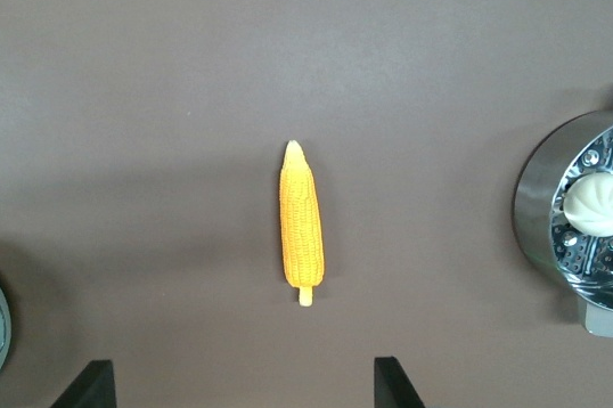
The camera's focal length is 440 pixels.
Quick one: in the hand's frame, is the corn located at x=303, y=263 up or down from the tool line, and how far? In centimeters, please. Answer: down 6 cm
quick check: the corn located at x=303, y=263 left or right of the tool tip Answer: right
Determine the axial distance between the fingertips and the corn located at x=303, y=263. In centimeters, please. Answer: about 37 cm
